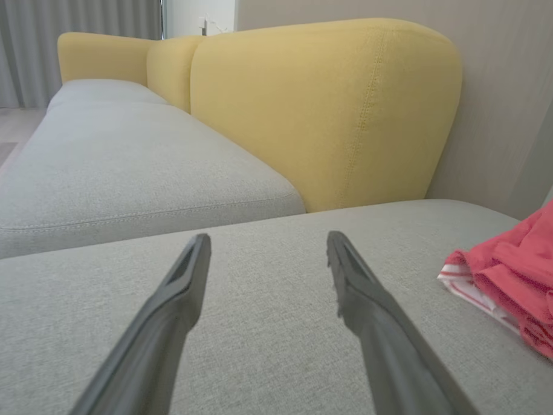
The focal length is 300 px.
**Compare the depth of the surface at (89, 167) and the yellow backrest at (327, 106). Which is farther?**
The yellow backrest at (327, 106).

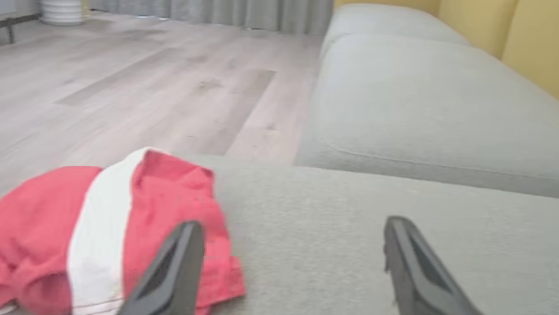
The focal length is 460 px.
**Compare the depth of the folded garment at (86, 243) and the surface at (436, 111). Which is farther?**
The surface at (436, 111).

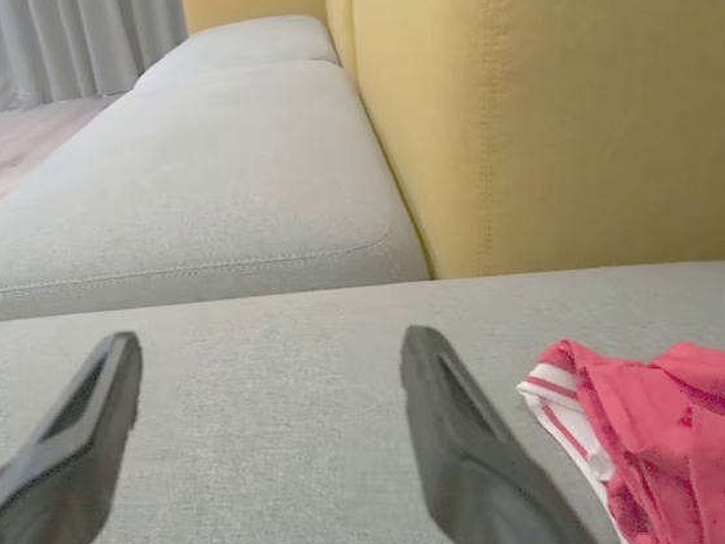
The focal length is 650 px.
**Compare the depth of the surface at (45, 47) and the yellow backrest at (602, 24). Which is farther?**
The surface at (45, 47).

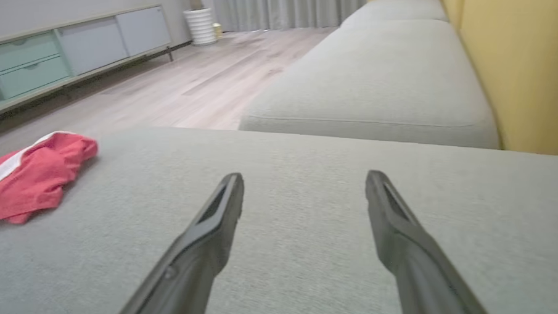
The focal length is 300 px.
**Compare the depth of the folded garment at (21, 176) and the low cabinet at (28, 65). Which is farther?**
The low cabinet.

